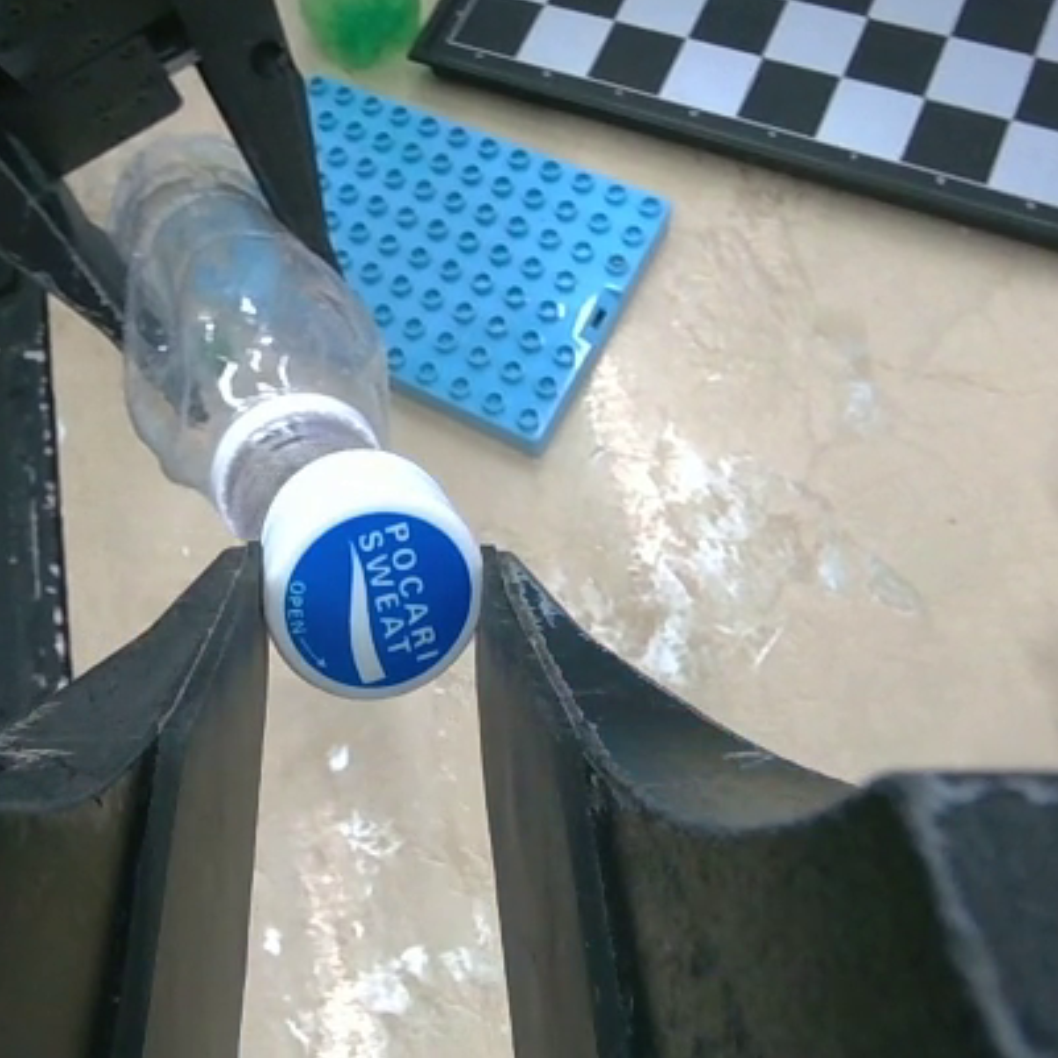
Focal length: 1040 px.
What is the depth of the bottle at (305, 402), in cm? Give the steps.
Physical size ≈ 4.7 cm
Endpoints: (182, 483), (382, 353)
Apparent size = √((382 - 182)² + (483 - 353)²) = 239 px
Distance = focal length × physical size / apparent size = 1040 × 4.7 / 239 = 20.5 cm
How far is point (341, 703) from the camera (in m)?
0.41
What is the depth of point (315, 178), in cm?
24.5
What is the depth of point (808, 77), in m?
0.46
